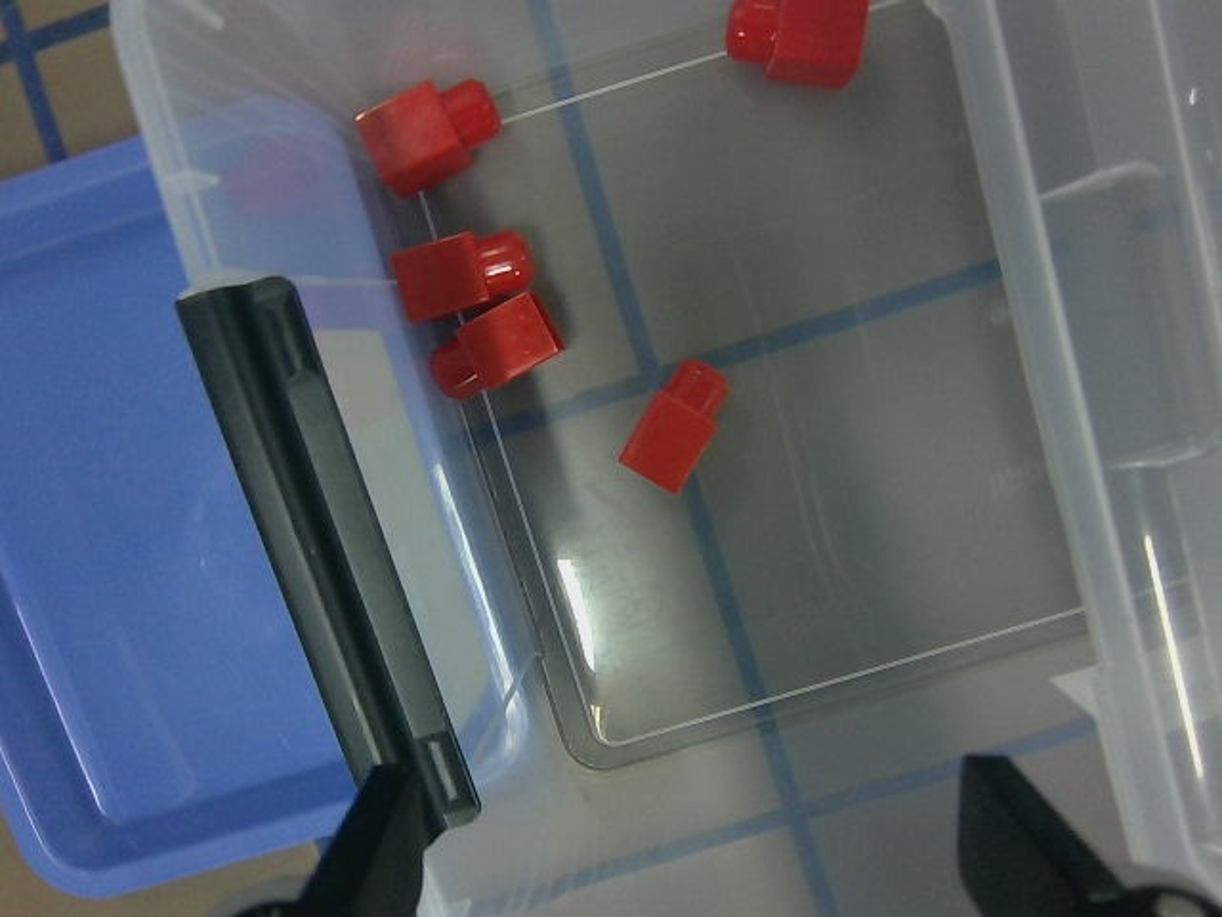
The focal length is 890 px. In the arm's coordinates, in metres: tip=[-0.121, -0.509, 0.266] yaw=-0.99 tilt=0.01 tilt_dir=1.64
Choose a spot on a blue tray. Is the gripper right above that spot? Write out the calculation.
Blue tray: at (167, 740)
Going straight down, the gripper lands at: (648, 516)
Offset right in the image: about -0.250 m
Offset up in the image: about -0.112 m
Image right, in the arm's axes = (cos(yaw), sin(yaw)) = (cos(-0.99), sin(-0.99)) = (0.549, -0.836)
Image up, in the arm's axes = (-sin(yaw), cos(yaw)) = (0.836, 0.549)
Move = offset right * image right + offset up * image up = -0.250 * (0.549, -0.836) + (-0.112) * (0.836, 0.549) = (-0.231, 0.148) m
Target = tip + move = (-0.121, -0.509) + (-0.231, 0.148) = (-0.352, -0.361) m
Distance to move = sqrt((-0.231)^2 + 0.148^2) = 0.274 m
Lined up (within 0.02 m)? 0.274 >= 0.02, so no
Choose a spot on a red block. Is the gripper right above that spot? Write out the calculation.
Red block: at (676, 428)
Going straight down, the gripper lands at: (648, 516)
Offset right in the image: about 0.012 m
Offset up in the image: about 0.046 m
Image right, in the arm's axes = (cos(yaw), sin(yaw)) = (cos(-0.99), sin(-0.99)) = (0.549, -0.836)
Image up, in the arm's axes = (-sin(yaw), cos(yaw)) = (0.836, 0.549)
Move = offset right * image right + offset up * image up = 0.012 * (0.549, -0.836) + 0.046 * (0.836, 0.549) = (0.045, 0.015) m
Target = tip + move = (-0.121, -0.509) + (0.045, 0.015) = (-0.076, -0.494) m
Distance to move = sqrt(0.045^2 + 0.015^2) = 0.047 m
Lined up (within 0.02 m)? 0.047 >= 0.02, so no
